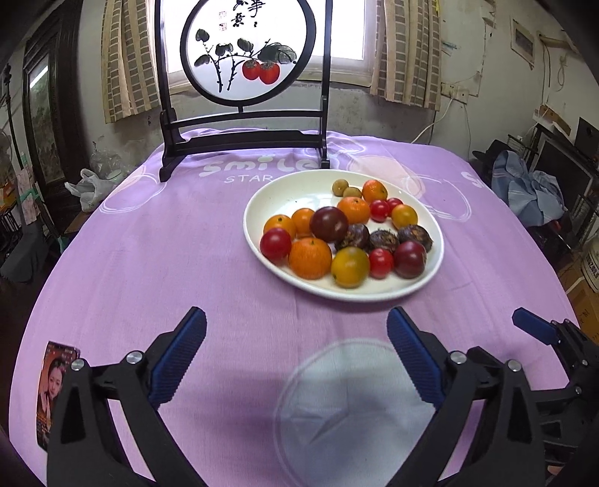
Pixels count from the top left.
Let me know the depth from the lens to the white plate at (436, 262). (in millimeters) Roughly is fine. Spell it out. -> two hundred twenty millimetres
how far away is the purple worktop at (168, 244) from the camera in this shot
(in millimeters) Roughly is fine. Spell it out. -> two hundred eighty millimetres
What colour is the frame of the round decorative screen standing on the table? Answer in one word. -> Black
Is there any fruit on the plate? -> Yes, there is an assortment of fruit on the plate.
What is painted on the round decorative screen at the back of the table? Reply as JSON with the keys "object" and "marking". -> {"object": "round decorative screen", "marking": "red fruits with dark leaves and black brush-style characters"}
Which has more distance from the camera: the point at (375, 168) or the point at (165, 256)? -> the point at (375, 168)
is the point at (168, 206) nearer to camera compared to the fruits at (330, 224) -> nope
